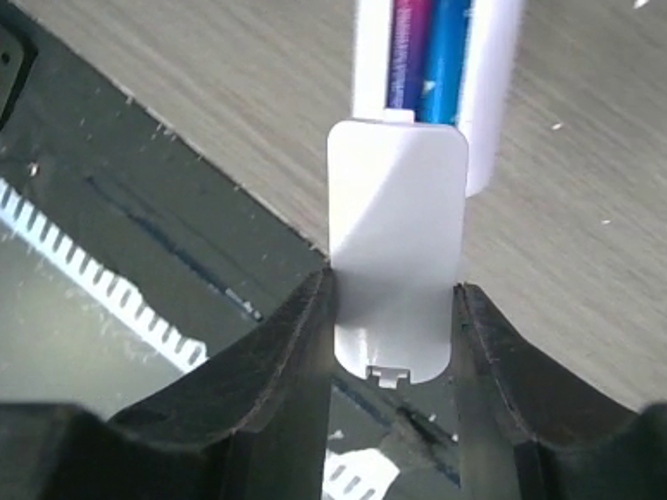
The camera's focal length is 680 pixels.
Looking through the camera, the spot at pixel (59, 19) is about 37.4 cm away.
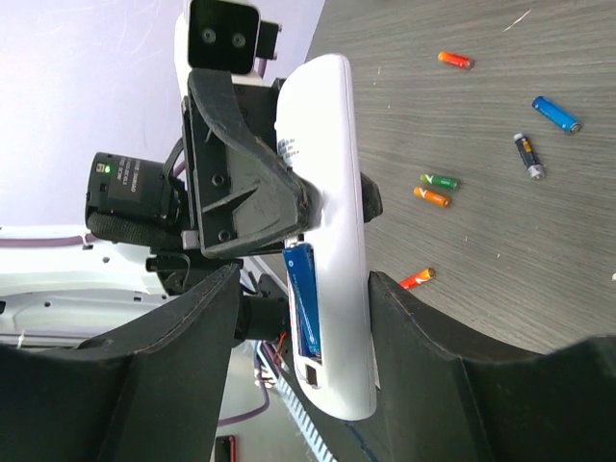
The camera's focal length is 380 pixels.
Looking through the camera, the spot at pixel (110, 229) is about 26.1 cm away.
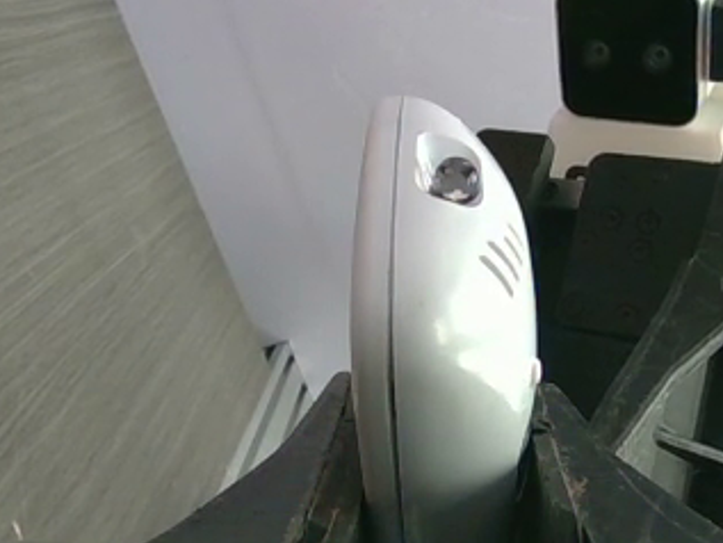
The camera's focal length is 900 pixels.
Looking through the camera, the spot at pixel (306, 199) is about 72.2 cm away.
